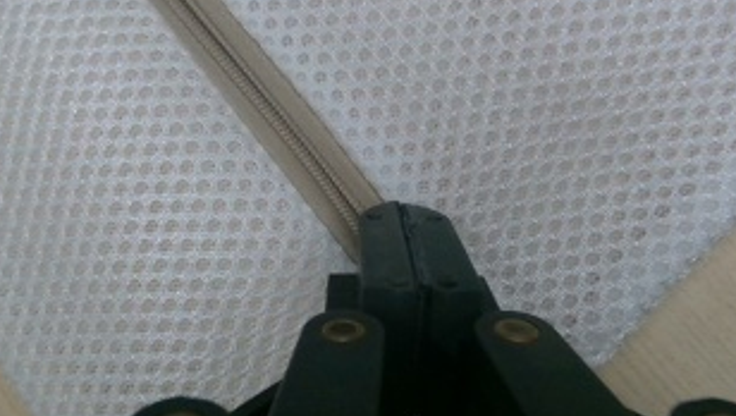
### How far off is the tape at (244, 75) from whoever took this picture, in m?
0.121 m

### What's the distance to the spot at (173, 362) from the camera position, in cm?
11.2 cm

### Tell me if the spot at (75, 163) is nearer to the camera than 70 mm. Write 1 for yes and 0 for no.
0

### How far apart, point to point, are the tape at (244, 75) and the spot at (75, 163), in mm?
45 mm

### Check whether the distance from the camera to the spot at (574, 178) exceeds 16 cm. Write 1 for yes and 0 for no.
0

